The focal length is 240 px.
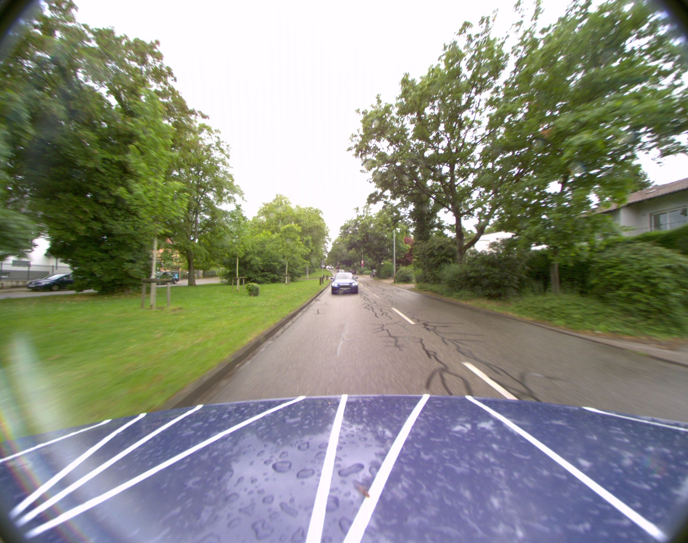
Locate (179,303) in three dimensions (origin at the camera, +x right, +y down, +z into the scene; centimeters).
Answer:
(-779, 138, 1132)

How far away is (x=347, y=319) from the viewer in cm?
842

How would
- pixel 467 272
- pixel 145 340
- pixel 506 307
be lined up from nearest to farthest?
pixel 145 340 < pixel 506 307 < pixel 467 272

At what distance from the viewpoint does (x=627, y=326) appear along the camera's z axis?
5997 millimetres

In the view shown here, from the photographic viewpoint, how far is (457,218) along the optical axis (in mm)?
14667

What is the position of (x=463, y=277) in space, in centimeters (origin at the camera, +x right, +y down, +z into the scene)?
(639, 20, 1306)

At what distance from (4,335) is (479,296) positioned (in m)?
16.2

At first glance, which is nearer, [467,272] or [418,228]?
[467,272]

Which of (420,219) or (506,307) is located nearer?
(506,307)

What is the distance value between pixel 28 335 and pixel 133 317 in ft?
6.84

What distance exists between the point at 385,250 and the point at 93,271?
33.5m

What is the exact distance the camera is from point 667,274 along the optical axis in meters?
5.72

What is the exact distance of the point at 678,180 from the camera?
19.9 meters

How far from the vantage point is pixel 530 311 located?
8386mm

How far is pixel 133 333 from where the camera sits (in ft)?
19.5

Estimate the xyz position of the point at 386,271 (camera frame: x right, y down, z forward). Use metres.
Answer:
(6.50, -0.46, 38.59)

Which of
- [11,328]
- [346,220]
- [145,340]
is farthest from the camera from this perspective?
[346,220]

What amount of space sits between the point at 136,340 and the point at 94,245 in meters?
11.6

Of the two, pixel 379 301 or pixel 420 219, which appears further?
pixel 420 219

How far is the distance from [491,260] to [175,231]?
23965 millimetres

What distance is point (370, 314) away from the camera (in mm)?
9269

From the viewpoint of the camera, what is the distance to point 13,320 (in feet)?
23.3

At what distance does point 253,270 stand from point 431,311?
78.1 feet
